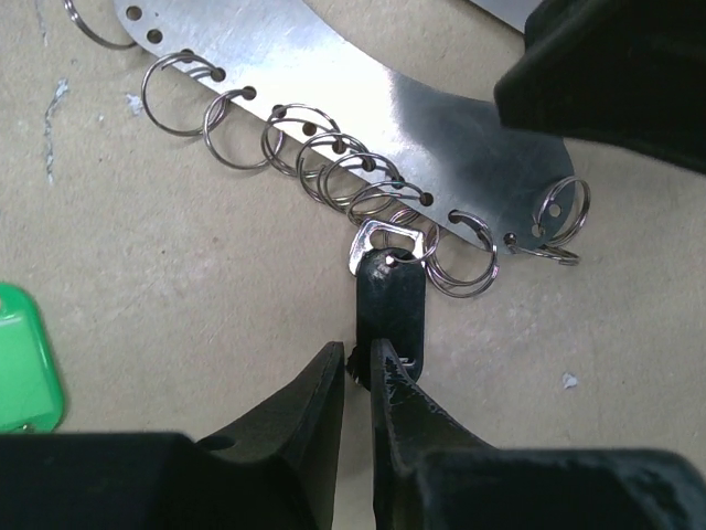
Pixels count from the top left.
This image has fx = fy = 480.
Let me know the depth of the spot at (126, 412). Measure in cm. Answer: It's about 15.2 cm away.
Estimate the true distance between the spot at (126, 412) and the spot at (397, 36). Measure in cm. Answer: roughly 14.4 cm
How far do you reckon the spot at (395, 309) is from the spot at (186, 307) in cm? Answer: Looks like 6.5 cm.
